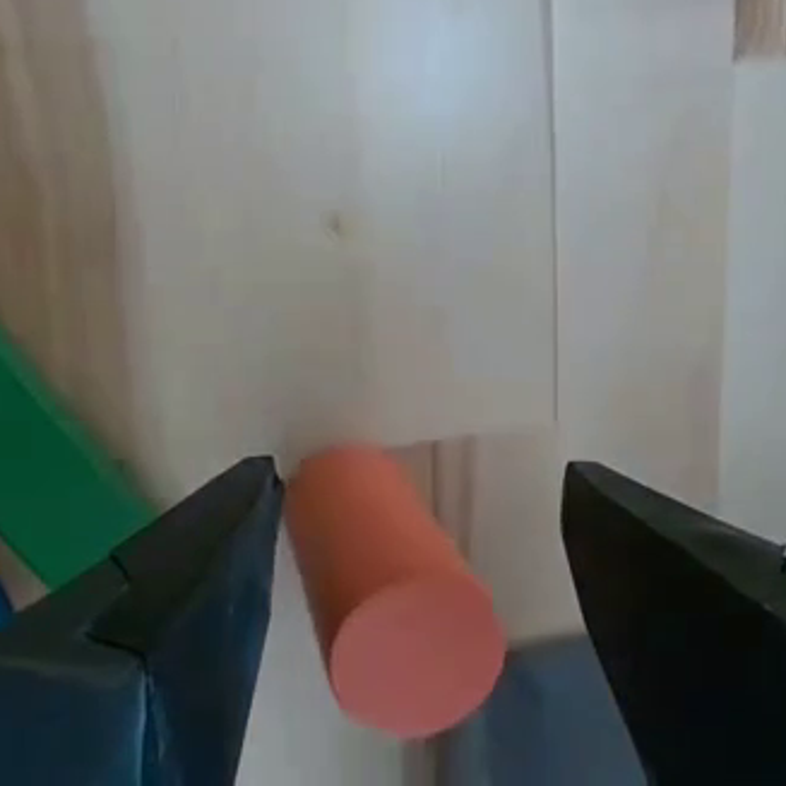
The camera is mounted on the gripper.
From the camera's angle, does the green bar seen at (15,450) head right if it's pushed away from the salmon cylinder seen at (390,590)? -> no
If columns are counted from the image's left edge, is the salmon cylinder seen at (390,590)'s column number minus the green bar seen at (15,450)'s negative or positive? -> positive
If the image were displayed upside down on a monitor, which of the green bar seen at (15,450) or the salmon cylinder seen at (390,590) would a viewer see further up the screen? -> the salmon cylinder
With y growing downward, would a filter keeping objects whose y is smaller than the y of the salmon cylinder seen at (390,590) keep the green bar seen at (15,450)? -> yes
